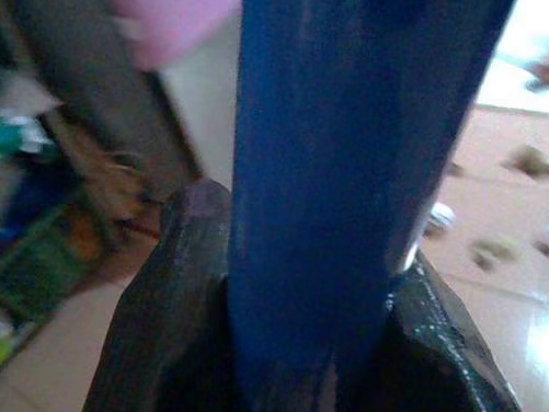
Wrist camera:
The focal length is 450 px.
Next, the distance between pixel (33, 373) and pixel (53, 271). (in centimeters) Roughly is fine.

approximately 21 cm

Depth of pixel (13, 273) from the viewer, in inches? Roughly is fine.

approximately 32 in

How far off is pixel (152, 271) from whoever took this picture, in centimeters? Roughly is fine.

approximately 6 cm

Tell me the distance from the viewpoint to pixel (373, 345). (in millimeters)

approximately 63 mm

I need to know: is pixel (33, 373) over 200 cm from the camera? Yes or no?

no

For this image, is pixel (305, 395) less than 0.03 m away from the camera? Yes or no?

no

